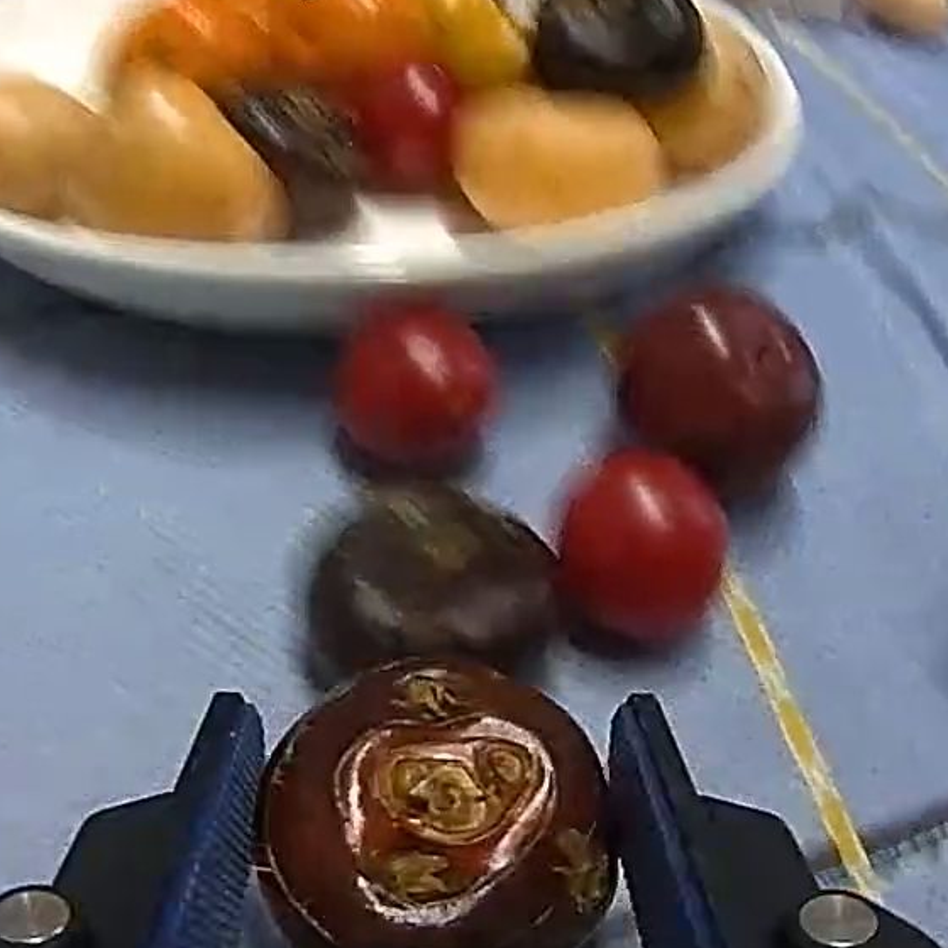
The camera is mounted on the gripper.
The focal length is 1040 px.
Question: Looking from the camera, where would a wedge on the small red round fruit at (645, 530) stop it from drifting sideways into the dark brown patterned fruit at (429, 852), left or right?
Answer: left

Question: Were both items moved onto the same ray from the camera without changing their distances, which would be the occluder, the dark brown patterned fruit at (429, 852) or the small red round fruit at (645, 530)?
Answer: the dark brown patterned fruit

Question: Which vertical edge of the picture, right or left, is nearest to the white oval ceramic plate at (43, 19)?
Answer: left

